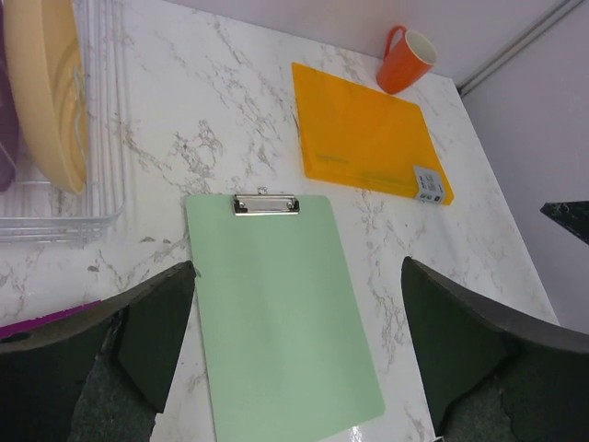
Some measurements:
Is the yellow plate at (46, 71) closer to the left or right edge of the photo? left
Is a small leftward camera yaw a good way to centre the rack at (51, 209)? yes
Turn this picture through a half turn: is the rack at (51, 209) then on the left or right of it? right
